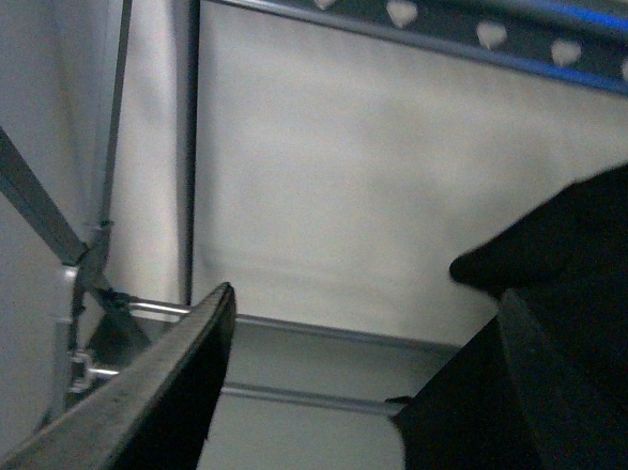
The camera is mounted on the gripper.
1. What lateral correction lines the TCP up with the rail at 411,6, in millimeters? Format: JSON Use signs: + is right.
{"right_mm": 49}
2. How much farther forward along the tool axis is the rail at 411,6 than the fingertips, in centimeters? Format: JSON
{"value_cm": 24.6}
